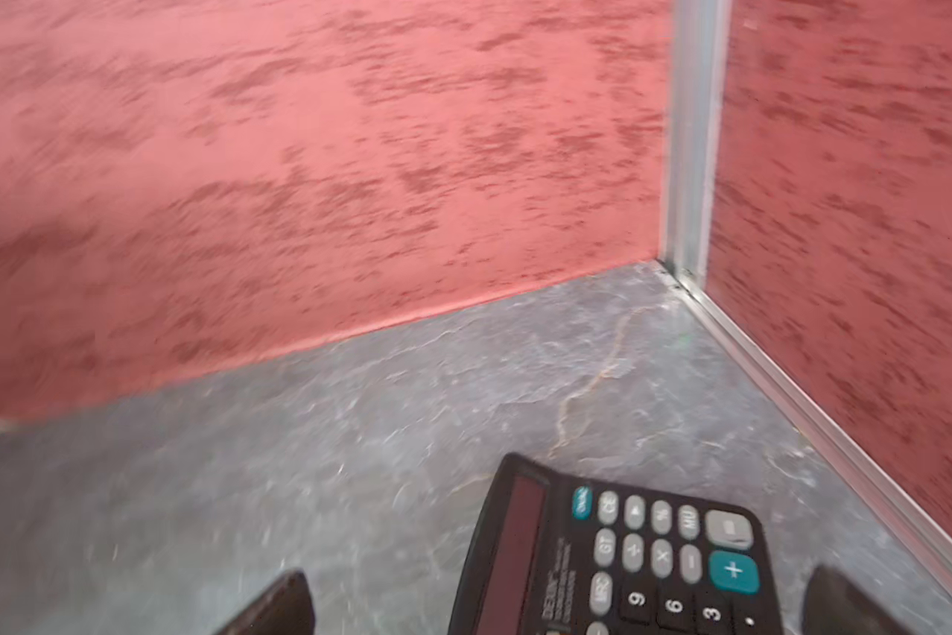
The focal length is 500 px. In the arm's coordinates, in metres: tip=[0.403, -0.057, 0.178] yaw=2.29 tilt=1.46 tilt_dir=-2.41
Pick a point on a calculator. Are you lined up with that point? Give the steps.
Calculator: at (617, 620)
Going straight down, the gripper lands: below the picture
Offset right in the picture ≈ 0.014 m
Offset up in the picture ≈ 0.066 m
Picture right, in the arm's axes = (cos(yaw), sin(yaw)) = (cos(2.29), sin(2.29)) = (-0.659, 0.752)
Picture up, in the arm's axes = (-sin(yaw), cos(yaw)) = (-0.752, -0.659)
Move = offset right × picture right + offset up × picture up = 0.014 × (-0.659, 0.752) + 0.066 × (-0.752, -0.659) = (-0.059, -0.033) m
Target = tip + move = (0.403, -0.057) + (-0.059, -0.033) = (0.344, -0.090) m
Distance to move = √((-0.059)² + (-0.033)²) = 0.068 m
Lined up (within 0.02 m)? 0.068 ≥ 0.02, so no
